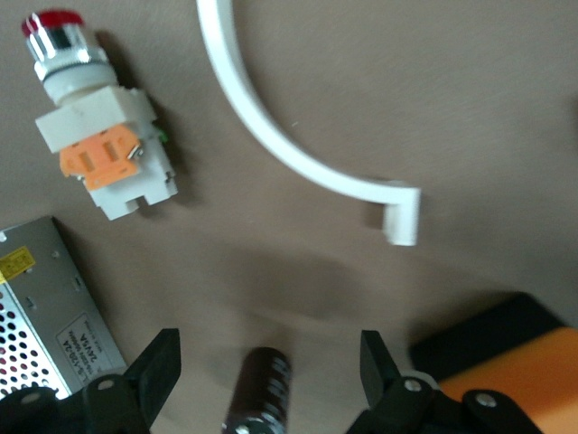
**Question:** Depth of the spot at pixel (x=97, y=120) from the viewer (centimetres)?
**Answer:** Approximately 13.4cm.

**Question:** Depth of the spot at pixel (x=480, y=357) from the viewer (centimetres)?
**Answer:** Approximately 15.8cm.

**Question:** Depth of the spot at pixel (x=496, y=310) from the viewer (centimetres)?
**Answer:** Approximately 17.3cm.

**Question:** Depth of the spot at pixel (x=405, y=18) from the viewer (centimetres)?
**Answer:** Approximately 14.2cm.

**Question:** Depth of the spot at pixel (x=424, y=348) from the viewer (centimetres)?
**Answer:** Approximately 17.9cm.

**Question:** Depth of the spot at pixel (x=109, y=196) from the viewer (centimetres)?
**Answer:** Approximately 15.1cm.

